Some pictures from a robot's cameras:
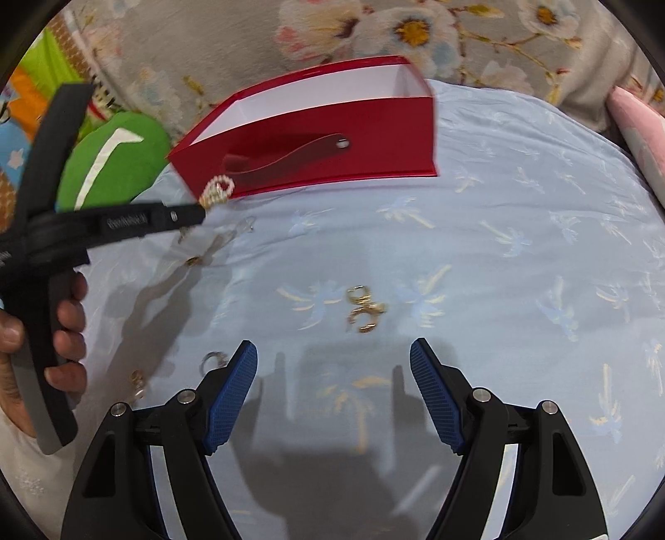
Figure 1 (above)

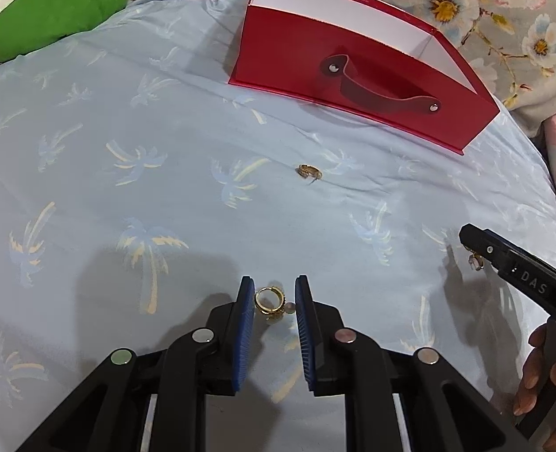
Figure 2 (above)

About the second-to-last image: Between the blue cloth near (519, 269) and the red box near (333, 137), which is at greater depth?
The red box, it's more distant.
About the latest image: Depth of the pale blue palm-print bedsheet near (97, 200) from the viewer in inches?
Around 5.8 inches.
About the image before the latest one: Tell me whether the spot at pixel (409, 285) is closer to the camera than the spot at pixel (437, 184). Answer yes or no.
yes
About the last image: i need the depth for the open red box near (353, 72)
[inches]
Somewhere near 9.0 inches.
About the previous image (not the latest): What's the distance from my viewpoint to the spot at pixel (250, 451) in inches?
I'd say 4.7 inches.
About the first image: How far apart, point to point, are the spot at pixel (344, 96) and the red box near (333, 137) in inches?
Around 9.6 inches.
